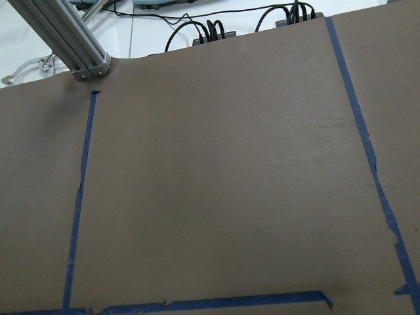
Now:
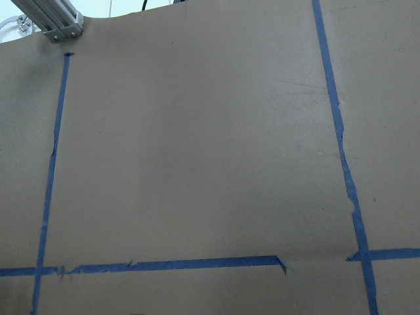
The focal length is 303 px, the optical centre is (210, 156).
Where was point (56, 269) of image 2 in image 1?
[84, 310]
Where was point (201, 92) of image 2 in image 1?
[230, 127]
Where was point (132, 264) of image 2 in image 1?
[166, 303]
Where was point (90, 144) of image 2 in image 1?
[118, 179]
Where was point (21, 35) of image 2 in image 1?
[41, 75]
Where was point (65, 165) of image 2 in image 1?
[92, 200]
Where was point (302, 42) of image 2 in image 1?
[326, 78]
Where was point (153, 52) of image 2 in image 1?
[180, 90]
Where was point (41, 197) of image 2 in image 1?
[67, 234]
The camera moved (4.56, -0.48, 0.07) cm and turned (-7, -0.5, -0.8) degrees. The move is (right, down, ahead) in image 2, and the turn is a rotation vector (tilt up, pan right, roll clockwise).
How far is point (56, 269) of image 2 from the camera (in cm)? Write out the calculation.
In image 1: (84, 310)
Lens distortion: small
Corrected for the turn = (84, 310) rotated by (7, 0.5, 0.8) degrees = (92, 264)
Shift in x = 92 - 56 = 36 px
Pixels from centre = 92 - 210 = -118 px
Depth = (focal length × move right - pixels from centre × move ahead) / shift = (303 × 4.56 - (-118) × 0.07) / 36 = (1381.68 - (-8.26)) / 36 = 1389.94 / 36 = 38.6 cm
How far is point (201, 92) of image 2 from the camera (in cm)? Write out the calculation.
In image 1: (230, 127)
Lens distortion: small
Corrected for the turn = (230, 127) rotated by (7, 0.5, 0.8) degrees = (234, 89)
Shift in x = 234 - 201 = 33 px
Pixels from centre = 234 - 210 = 24 px
Depth = (focal length × move right - pixels from centre × move ahead) / shift = (303 × 4.56 - 24 × 0.07) / 33 = (1381.68 - 1.68) / 33 = 1380 / 33 = 41.8 cm
